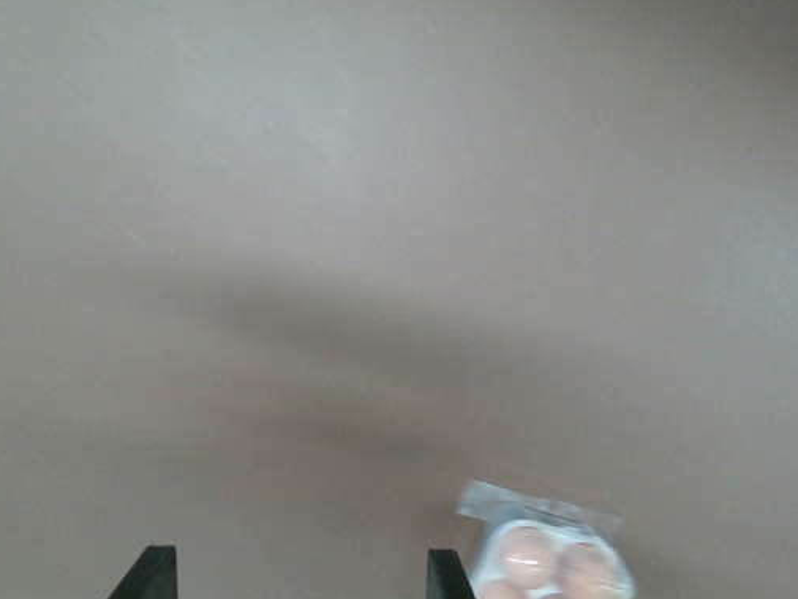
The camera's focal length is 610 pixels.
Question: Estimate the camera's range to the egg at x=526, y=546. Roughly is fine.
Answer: 44cm from the camera.

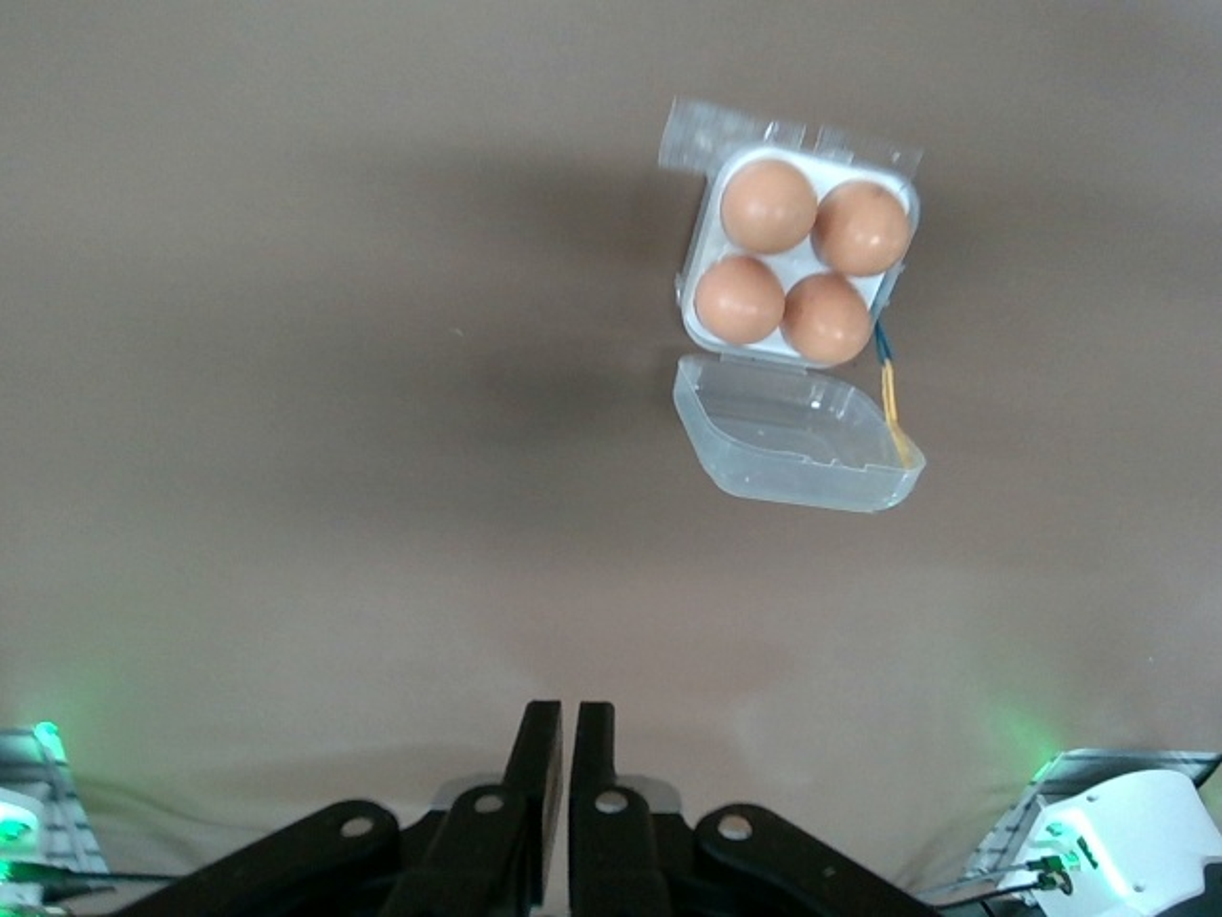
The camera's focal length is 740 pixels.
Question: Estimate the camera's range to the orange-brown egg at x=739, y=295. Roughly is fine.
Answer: 35cm from the camera.

